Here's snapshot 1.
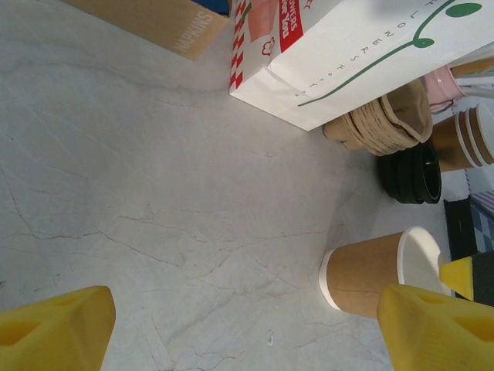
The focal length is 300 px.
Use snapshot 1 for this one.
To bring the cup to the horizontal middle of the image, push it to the left.
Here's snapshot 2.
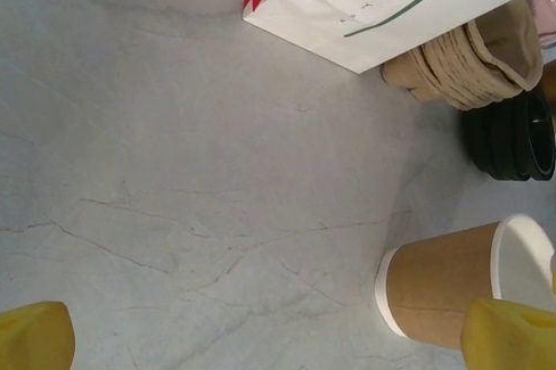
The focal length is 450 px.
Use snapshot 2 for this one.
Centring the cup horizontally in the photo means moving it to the left.
